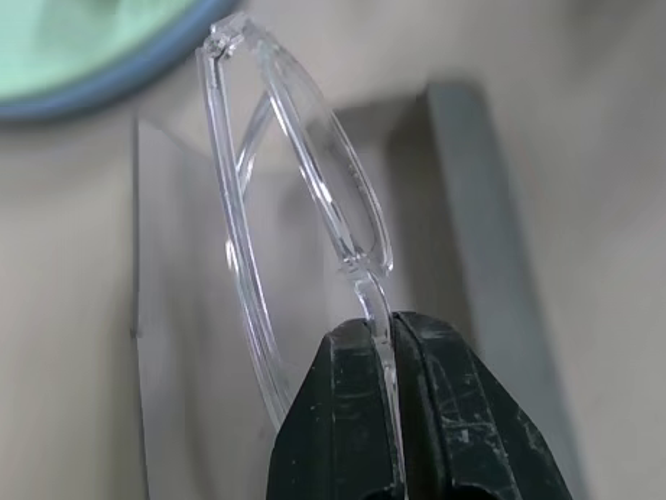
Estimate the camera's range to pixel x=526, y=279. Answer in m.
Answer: 0.162m
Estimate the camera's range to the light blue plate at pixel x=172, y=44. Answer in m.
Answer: 0.203m
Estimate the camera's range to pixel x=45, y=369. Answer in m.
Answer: 0.185m
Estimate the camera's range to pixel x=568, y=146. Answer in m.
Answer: 0.177m
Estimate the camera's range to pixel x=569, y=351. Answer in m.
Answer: 0.156m
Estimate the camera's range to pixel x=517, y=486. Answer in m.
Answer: 0.060m
